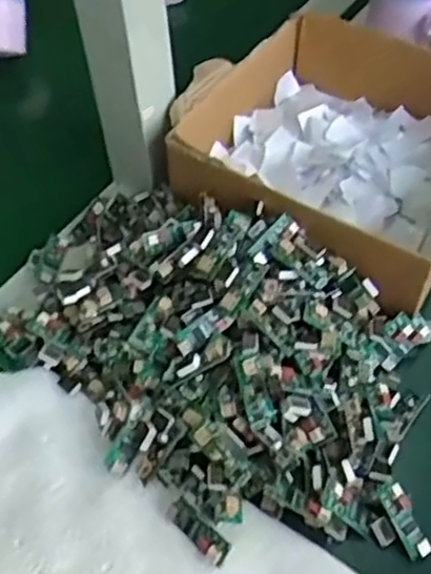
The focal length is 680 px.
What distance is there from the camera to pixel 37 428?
0.406 m

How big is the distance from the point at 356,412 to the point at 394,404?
3.6cm

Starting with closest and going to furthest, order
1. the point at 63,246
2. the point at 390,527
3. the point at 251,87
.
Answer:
the point at 390,527
the point at 63,246
the point at 251,87

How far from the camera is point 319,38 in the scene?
1.809 feet

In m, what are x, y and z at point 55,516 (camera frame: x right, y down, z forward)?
(-0.084, 0.121, 0.377)

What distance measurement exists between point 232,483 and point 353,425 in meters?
0.074

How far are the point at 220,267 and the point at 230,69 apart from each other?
173 millimetres

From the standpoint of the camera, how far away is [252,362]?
36.6 cm

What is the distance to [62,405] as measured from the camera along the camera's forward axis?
412 mm

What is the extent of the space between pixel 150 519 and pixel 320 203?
0.815ft

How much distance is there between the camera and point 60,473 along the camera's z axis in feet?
1.282

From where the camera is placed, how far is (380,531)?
36.7 cm

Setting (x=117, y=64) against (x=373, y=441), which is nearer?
(x=373, y=441)

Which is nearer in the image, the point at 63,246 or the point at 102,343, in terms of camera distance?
the point at 102,343

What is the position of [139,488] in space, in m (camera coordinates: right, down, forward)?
(-0.041, 0.109, 0.381)

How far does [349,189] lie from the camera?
19.23 inches

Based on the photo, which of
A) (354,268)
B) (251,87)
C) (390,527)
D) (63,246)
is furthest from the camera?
(251,87)

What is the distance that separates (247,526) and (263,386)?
0.074m

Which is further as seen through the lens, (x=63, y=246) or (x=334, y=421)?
(x=63, y=246)

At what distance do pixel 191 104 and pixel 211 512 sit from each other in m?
0.268

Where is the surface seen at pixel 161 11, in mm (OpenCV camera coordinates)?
(-34, -175, 425)

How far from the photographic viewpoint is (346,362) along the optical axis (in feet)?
1.363

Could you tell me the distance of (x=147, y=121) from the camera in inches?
18.18
